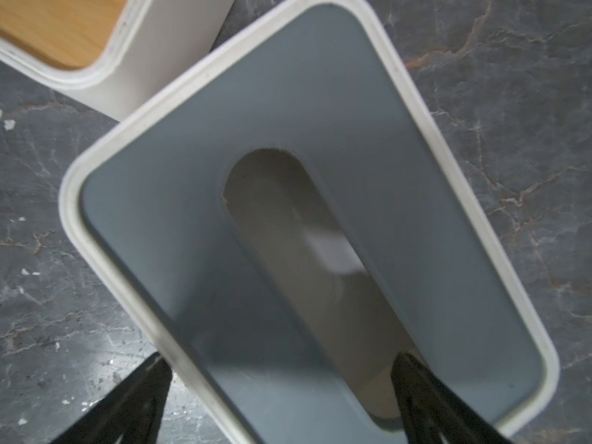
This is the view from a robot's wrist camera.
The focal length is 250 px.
Question: The white grey-lidded box at <328, 115> sits on which side of the fingers, left or right?
Answer: Right

